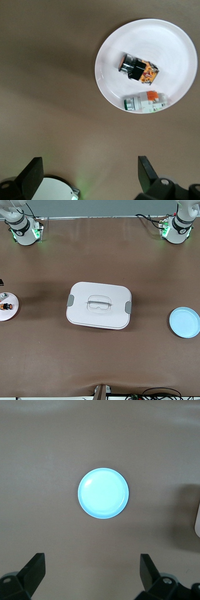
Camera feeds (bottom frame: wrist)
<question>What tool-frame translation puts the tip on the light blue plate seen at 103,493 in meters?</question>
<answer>right 0.015, up 0.054, forward 0.446</answer>
